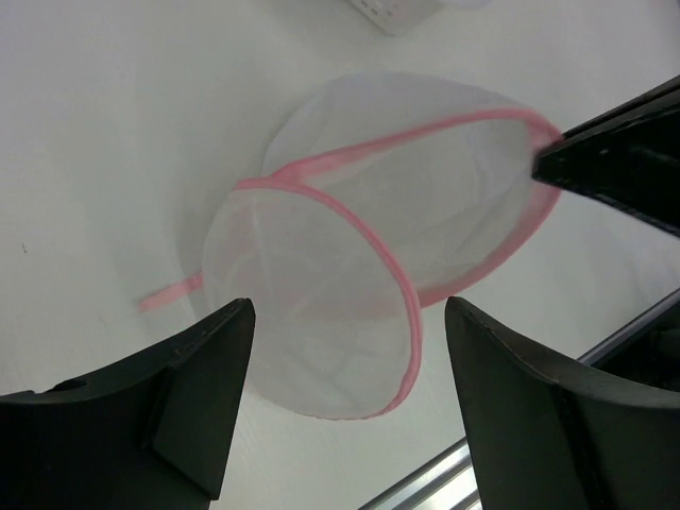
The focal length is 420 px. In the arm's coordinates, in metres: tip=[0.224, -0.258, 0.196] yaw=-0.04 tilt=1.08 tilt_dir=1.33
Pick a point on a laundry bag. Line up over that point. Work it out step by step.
Laundry bag: pixel (395, 193)
Going straight down, the gripper lands at: (272, 318)
Offset right in the image: about 0.101 m
Offset up in the image: about 0.106 m
Image right, in the arm's axes = (cos(yaw), sin(yaw)) = (cos(-0.04), sin(-0.04)) = (0.999, -0.040)
Image up, in the arm's axes = (-sin(yaw), cos(yaw)) = (0.040, 0.999)
Move = offset right * image right + offset up * image up = 0.101 * (0.999, -0.040) + 0.106 * (0.040, 0.999) = (0.105, 0.102) m
Goal = tip + move = (0.224, -0.258) + (0.105, 0.102) = (0.329, -0.156) m
Distance to move = sqrt(0.105^2 + 0.102^2) = 0.146 m
Lined up already (within 0.02 m)? 0.146 >= 0.02, so no
